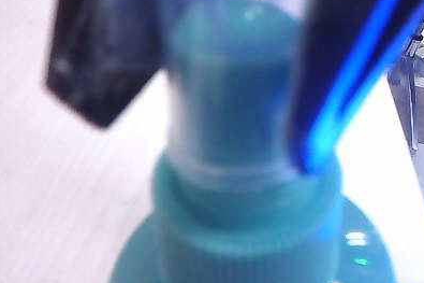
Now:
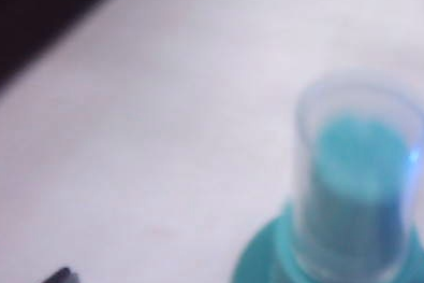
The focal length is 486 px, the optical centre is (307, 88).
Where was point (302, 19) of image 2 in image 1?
[5, 7]
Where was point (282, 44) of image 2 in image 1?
out of view
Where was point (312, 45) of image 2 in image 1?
[16, 38]
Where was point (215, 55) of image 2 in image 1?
out of view
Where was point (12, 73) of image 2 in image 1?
out of view
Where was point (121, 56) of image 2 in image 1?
out of view
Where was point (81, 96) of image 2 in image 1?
out of view
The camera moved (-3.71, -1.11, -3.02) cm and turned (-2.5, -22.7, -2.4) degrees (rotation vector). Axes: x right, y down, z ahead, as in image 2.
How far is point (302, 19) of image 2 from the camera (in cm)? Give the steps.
Match in image 1: (5, 7)
Lens distortion: small
Without the rotation = (5, 7) rotated by (2.5, 22.7, 2.4) degrees = (231, -10)
Disparity in x = 231 − 302 = -71 px
Pixels from centre = 231 − 307 = -76 px
Depth = (focal length × move right − pixels from centre × move ahead) / disparity = (486 × (-3.71) − (-76) × (-3.02)) / (-71) = (-1803.06 − 229.52) / (-71) = -2032.58 / (-71) = 28.6 cm
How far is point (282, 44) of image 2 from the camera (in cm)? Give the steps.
Match in image 1: out of view, so can't triangulate
Depth ≈ 27.4 cm
